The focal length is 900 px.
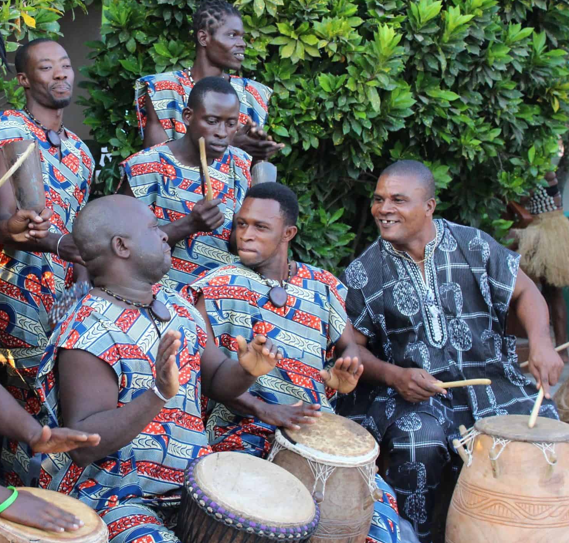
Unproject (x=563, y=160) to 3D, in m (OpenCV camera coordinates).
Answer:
(2.76, -1.10, 8.90)

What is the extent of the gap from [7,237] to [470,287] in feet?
7.57

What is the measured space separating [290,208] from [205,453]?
1276mm

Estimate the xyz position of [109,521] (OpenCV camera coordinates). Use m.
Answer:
(-0.59, 0.84, 3.01)

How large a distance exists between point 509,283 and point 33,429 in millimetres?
2731

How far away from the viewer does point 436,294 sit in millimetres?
4593

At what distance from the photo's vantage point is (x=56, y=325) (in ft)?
12.5

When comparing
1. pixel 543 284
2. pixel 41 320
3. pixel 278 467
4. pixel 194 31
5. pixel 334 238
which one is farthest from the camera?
pixel 543 284

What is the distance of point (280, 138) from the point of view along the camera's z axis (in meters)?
5.66

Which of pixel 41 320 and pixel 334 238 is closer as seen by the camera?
pixel 41 320

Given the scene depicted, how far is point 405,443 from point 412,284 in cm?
85

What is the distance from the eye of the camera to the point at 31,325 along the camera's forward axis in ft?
13.5

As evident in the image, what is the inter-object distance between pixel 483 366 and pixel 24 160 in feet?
8.13

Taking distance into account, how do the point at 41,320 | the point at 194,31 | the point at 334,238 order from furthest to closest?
the point at 334,238 → the point at 194,31 → the point at 41,320

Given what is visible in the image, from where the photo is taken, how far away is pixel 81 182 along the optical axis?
448cm

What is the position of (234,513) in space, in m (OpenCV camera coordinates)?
(-0.16, 0.78, 2.91)

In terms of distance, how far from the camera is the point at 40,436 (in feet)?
8.69

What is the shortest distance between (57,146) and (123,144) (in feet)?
3.83

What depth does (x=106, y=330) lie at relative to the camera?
312cm

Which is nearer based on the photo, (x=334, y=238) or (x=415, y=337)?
(x=415, y=337)

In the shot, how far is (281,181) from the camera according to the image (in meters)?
5.84

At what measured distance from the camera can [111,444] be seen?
116 inches

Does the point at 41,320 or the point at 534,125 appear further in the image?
the point at 534,125
